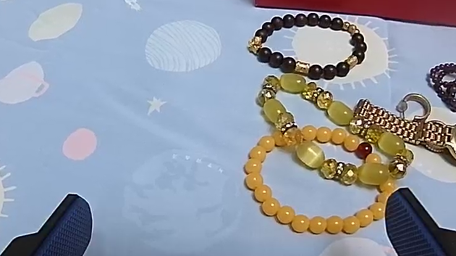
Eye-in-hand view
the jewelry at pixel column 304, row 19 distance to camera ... 24 cm.
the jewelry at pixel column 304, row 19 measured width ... 7 cm.
